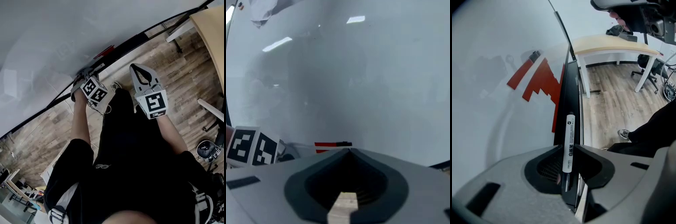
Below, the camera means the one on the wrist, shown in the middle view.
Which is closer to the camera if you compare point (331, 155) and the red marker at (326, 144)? point (331, 155)
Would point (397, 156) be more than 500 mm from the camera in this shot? Nope
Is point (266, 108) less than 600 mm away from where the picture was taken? Yep
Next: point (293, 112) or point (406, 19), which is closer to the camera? point (406, 19)
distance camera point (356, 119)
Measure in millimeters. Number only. 216
